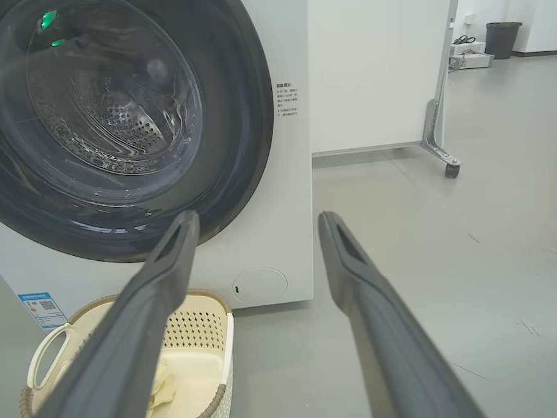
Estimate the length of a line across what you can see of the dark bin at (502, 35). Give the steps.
Physical span ≈ 27.4 cm
Edges: (501, 58), (504, 22)
Span in pixels = √((504 − 501)² + (58 − 22)²) = 36 px
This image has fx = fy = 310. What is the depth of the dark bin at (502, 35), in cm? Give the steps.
Distance from the camera = focal length × physical span / span in pixels = 310 × 27.4 / 36 = 235.9 cm
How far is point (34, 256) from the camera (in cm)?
54.2
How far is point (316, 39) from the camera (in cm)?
92.9
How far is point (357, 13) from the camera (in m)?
0.897
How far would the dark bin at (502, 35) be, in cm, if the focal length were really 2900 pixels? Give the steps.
Distance from the camera = focal length × physical span / span in pixels = 2900 × 27.4 / 36 = 2207.2 cm
